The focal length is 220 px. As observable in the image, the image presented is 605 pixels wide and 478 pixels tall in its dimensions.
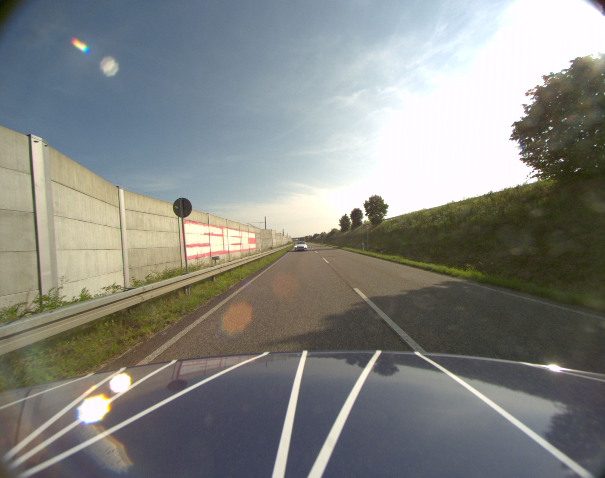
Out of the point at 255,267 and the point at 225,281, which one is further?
the point at 255,267

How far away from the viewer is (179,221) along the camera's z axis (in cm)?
644

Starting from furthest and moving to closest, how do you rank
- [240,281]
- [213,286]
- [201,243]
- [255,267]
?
1. [201,243]
2. [255,267]
3. [240,281]
4. [213,286]

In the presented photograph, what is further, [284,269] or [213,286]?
[284,269]

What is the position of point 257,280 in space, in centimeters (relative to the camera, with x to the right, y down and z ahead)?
(-193, 179, 934)

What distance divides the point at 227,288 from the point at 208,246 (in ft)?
46.4

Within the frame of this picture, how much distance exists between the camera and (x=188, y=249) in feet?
55.3

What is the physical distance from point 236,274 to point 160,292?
5917mm

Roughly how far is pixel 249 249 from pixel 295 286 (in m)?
28.1

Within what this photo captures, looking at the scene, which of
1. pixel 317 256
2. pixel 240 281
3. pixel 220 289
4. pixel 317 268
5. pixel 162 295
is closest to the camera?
pixel 162 295

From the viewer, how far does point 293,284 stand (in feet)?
27.3

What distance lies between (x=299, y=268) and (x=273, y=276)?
2.86 meters

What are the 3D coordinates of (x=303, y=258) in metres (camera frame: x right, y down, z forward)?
(0.10, 1.74, 19.94)

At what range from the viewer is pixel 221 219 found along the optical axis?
2372cm

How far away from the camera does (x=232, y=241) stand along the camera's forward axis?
27.0 meters

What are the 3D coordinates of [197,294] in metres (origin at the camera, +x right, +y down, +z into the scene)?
(-3.22, 1.68, 6.67)

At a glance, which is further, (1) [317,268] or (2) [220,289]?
(1) [317,268]

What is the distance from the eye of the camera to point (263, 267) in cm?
1363

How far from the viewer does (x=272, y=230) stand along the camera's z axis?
50281mm

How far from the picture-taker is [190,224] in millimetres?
17269

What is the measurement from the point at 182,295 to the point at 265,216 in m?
48.4

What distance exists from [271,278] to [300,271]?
81.4 inches

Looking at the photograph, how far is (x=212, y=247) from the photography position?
21023 millimetres
